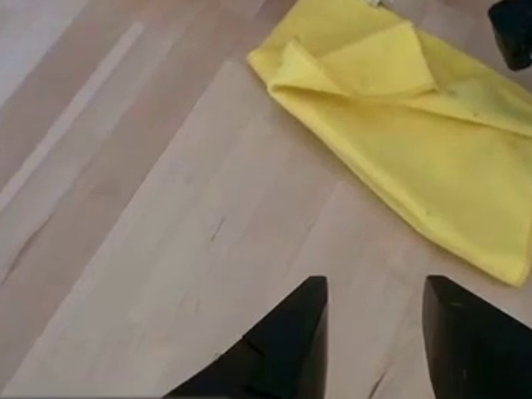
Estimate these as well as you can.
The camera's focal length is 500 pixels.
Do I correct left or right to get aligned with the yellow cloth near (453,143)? Right.
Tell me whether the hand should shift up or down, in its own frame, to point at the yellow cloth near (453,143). Down.
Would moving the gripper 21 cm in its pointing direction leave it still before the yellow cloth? Yes
